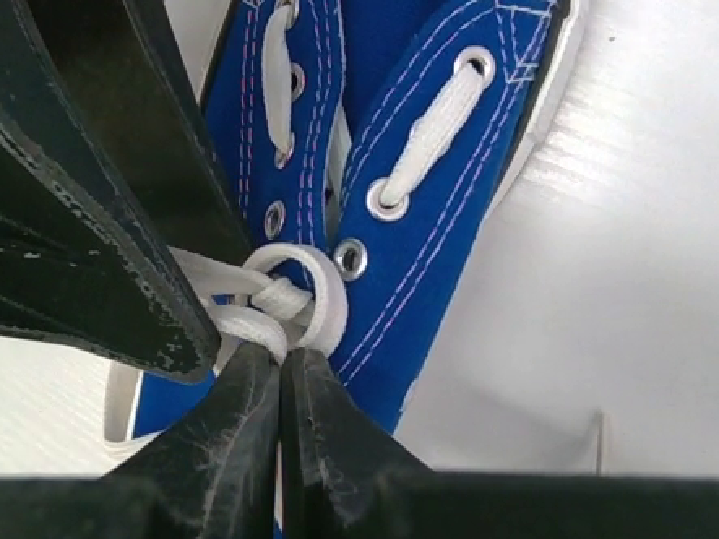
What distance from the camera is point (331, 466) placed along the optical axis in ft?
0.278

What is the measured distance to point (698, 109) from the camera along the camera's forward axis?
0.184 m

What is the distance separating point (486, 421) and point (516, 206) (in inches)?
2.39

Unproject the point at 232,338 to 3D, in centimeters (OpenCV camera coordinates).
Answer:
(-2.7, 1.5, 14.6)

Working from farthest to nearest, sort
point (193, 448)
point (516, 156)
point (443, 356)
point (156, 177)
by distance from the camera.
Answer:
point (443, 356)
point (516, 156)
point (156, 177)
point (193, 448)

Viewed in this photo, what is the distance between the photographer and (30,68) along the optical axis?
0.323 feet

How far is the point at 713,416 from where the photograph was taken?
18.9 centimetres

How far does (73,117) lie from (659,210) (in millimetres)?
146

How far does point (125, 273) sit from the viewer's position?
0.403 feet

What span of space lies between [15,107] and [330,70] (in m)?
0.082

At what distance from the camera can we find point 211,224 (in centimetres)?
15.2

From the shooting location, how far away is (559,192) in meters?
0.193

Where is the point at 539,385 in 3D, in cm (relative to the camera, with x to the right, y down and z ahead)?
(4.9, 3.2, 19.8)

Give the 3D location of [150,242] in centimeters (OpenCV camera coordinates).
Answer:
(-3.7, -0.5, 12.1)

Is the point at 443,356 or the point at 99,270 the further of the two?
the point at 443,356

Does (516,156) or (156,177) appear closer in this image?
(156,177)

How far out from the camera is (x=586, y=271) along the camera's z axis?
19.3 cm

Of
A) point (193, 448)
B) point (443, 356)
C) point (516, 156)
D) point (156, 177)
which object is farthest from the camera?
point (443, 356)

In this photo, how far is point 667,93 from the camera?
0.185 metres

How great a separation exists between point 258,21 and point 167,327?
0.281ft

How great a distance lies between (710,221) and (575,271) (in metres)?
0.034

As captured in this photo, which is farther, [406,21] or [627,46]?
[627,46]

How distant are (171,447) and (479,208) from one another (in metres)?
0.095
